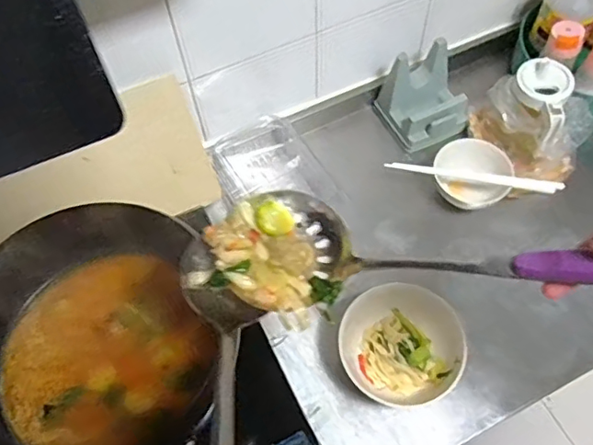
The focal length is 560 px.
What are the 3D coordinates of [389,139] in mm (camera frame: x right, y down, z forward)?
(158, -142, 954)

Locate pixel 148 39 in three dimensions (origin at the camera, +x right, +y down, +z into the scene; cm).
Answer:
(-19.1, -23.5, 72.1)

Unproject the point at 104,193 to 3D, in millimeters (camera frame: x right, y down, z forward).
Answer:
(-262, -39, 761)

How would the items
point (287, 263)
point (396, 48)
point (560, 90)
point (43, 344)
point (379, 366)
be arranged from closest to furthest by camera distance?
point (287, 263) < point (43, 344) < point (379, 366) < point (560, 90) < point (396, 48)

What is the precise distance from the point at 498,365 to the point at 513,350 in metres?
0.028

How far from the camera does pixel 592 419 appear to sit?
4.461 ft

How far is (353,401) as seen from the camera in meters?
0.736

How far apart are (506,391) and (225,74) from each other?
585mm

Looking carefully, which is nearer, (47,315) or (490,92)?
(47,315)

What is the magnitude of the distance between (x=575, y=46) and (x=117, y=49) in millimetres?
655

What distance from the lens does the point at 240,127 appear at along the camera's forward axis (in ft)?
2.910

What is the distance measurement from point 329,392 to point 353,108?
1.638 ft

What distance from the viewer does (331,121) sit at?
97.2 cm

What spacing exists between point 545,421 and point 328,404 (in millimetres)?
938

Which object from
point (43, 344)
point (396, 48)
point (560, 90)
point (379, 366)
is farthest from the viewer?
point (396, 48)

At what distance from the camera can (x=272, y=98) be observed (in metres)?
0.883

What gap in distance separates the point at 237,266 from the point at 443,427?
409mm

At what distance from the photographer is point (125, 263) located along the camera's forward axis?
0.656 metres

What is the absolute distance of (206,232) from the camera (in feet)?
1.550

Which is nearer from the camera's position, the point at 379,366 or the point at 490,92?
the point at 379,366

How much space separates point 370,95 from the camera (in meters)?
0.953

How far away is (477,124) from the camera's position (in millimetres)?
907

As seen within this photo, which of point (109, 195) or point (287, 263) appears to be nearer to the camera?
point (287, 263)
